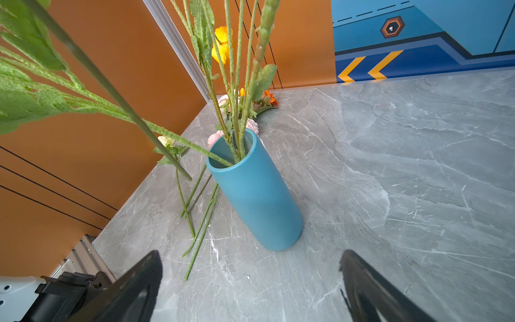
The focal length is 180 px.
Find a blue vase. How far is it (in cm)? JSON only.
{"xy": [255, 189], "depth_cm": 22.4}
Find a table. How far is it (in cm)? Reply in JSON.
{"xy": [390, 167], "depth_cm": 34.9}
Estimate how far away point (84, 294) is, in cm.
35.1
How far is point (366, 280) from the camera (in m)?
0.07
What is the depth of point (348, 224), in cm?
31.8
